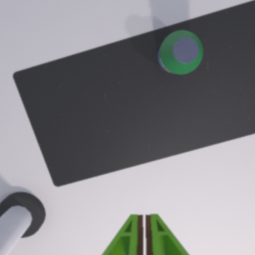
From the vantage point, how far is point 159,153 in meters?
0.530

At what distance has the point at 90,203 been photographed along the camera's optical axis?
0.561 metres

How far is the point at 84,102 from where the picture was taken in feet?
1.710

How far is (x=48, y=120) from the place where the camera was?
0.533 m

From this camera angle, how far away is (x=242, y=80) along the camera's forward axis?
491 mm

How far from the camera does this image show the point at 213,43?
19.02 inches

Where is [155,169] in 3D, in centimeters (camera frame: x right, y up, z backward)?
(5.5, -8.1, -53.7)

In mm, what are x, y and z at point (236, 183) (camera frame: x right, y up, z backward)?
(210, -110, -531)

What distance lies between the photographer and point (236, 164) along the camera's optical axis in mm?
523

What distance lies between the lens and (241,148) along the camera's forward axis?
516 millimetres

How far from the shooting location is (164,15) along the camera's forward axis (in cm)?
48.1

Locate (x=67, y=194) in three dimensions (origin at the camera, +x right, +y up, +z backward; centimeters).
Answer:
(-11.6, -13.3, -56.1)
